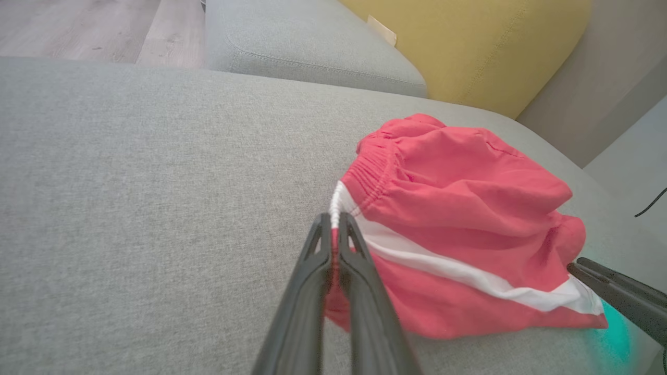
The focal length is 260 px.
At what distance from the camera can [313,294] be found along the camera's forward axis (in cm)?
6.7

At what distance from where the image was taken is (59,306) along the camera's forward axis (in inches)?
4.52

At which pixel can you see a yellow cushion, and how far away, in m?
(469, 46), 0.646 m

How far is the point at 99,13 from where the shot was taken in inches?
46.07

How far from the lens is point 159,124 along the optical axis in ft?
0.695

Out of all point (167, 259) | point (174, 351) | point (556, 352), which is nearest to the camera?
point (174, 351)

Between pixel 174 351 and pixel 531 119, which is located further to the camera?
pixel 531 119

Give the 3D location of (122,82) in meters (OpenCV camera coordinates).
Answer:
(-0.212, -0.117, 0.247)

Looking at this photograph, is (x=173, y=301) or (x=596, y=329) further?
(x=596, y=329)

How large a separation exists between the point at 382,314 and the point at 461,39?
0.821 metres

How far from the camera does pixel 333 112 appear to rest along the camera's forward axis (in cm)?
31.1

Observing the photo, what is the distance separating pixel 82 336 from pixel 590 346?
0.363 m

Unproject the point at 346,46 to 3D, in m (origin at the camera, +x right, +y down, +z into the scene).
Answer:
(0.033, -0.373, 0.617)

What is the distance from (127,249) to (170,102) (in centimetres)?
16.0

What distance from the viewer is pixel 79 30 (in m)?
1.008

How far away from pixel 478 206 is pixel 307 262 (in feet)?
0.347

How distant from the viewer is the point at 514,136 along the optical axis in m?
0.474

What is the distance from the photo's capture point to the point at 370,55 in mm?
637

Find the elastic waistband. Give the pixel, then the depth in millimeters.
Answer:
[365,172], 115 millimeters
